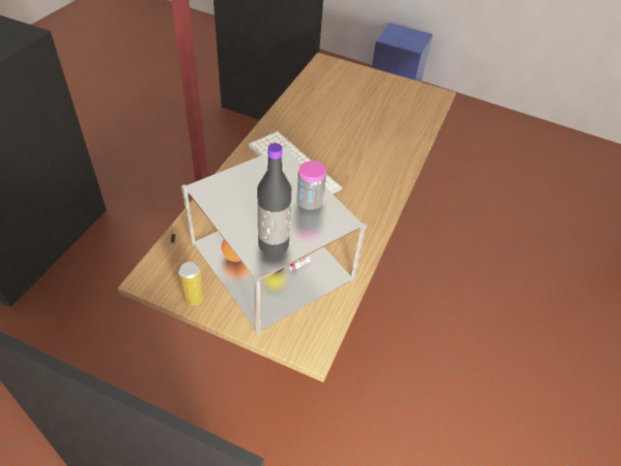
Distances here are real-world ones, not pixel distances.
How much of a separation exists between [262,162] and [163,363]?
1088 mm

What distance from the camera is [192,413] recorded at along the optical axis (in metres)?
2.078

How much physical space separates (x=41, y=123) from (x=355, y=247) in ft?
4.471

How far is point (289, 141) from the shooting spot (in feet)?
6.404

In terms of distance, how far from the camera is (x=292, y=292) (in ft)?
4.998

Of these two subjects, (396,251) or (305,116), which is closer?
(305,116)

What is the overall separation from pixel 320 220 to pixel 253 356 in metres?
1.041

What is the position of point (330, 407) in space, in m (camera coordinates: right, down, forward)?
(0.077, 0.677, 2.126)

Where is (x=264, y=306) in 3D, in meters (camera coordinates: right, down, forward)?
(-0.125, 0.199, 1.488)

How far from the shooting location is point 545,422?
2137 millimetres

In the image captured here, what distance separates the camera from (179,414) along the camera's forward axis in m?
2.073

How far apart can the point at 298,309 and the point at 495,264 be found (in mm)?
1494

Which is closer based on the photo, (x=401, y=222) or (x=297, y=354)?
(x=297, y=354)

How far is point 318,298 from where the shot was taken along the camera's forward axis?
1.519 m

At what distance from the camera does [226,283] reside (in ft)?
5.019

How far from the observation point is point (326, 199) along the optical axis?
1452mm

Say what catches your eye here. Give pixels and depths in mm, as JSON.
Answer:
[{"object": "bottle", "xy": [274, 205], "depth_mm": 1187}, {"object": "jar", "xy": [310, 184], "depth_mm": 1349}, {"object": "can", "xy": [191, 283], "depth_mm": 1404}]
